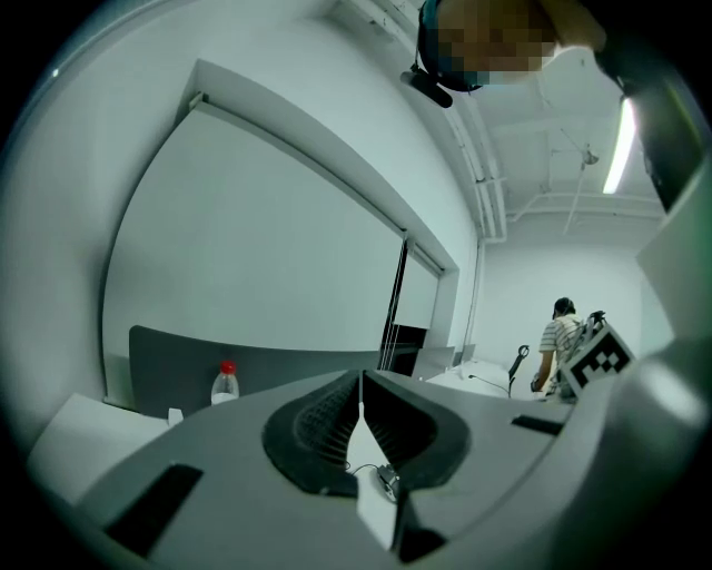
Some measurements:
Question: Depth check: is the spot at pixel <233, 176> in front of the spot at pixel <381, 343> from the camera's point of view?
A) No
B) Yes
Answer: B

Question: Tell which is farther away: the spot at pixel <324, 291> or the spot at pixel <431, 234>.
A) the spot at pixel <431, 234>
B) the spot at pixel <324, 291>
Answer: A

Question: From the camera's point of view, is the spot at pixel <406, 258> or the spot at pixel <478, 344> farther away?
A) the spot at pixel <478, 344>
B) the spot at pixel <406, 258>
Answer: A

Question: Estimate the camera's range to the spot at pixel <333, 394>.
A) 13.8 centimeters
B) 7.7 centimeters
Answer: B

